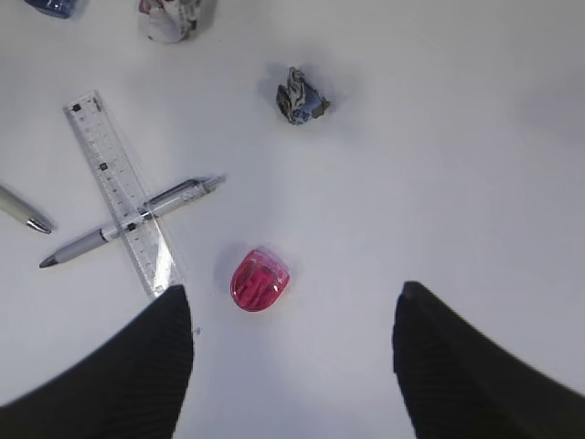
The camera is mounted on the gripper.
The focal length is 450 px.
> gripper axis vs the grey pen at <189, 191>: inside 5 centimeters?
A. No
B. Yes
A
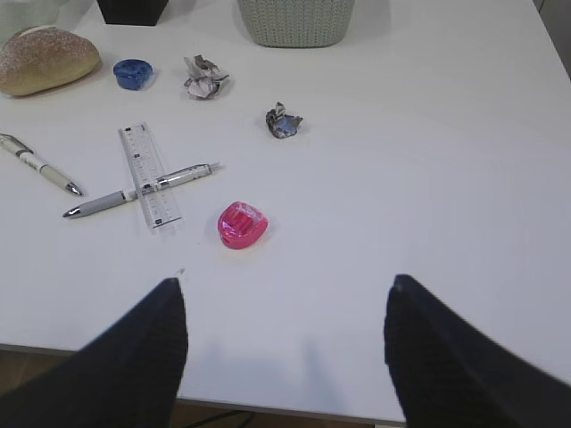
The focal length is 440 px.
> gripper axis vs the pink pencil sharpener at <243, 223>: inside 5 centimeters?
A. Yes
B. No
B
